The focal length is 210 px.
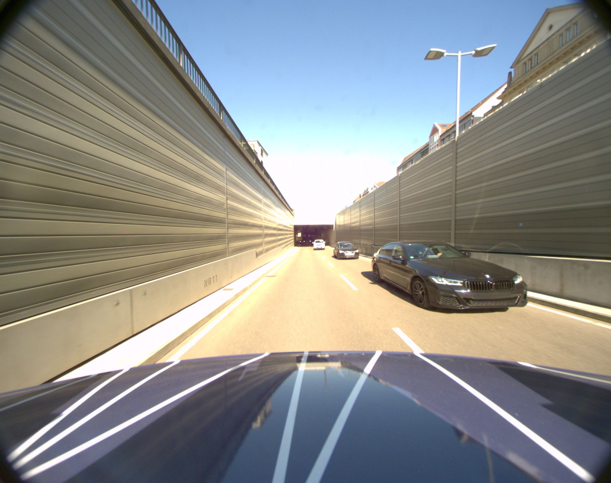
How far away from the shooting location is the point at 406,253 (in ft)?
27.0

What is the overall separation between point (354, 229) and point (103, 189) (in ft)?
80.4

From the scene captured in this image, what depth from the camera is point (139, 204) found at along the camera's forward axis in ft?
11.7

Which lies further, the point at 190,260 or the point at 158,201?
the point at 190,260

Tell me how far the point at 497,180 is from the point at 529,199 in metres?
1.18

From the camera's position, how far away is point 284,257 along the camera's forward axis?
20.8 metres

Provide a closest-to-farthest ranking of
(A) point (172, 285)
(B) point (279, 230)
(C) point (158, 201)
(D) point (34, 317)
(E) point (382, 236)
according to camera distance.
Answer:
(D) point (34, 317)
(C) point (158, 201)
(A) point (172, 285)
(E) point (382, 236)
(B) point (279, 230)

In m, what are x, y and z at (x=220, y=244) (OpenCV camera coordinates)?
(-2.72, 0.02, 6.81)

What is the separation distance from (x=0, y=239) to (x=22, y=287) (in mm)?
486

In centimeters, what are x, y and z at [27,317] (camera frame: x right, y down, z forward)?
(-272, 71, 210)

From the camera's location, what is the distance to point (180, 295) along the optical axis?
4.54m

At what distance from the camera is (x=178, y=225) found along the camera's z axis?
4.63 m

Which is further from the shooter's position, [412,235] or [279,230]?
[279,230]

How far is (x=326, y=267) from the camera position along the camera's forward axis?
13472mm

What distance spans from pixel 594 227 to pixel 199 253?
8.47 m

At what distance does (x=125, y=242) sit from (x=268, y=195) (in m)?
12.3

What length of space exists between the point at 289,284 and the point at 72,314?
6.36 meters

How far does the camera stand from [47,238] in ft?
7.51

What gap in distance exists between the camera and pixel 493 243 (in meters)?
6.44

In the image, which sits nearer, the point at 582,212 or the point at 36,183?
the point at 36,183

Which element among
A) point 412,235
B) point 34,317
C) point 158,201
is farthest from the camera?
point 412,235

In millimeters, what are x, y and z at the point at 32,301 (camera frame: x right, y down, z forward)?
(-2741, 573, 2144)

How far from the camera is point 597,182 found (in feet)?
13.5
